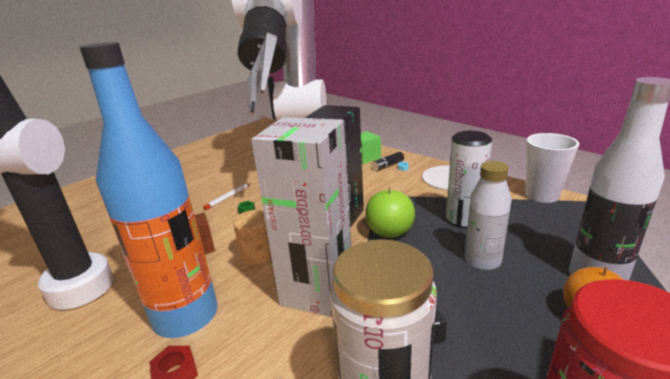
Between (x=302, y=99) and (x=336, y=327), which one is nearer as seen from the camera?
(x=336, y=327)

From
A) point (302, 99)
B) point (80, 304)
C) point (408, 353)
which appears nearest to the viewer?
point (408, 353)

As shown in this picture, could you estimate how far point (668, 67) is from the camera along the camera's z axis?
2.216 meters

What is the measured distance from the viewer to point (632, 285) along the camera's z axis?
0.835ft

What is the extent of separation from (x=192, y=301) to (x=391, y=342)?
0.827 feet

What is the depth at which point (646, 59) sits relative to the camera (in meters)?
2.274

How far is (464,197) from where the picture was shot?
563mm

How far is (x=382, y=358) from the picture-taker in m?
0.273

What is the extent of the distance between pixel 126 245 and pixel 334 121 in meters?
0.235

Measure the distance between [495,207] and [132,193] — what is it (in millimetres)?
381

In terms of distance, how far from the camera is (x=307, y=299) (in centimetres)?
45.2

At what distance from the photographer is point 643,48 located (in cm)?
226.8

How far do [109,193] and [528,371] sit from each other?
0.417 meters

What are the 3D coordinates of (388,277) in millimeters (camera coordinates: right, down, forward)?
(36, 60, 274)

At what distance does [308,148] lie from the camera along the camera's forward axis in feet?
1.185

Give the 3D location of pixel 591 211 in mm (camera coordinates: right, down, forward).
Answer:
(279, 24, 437)
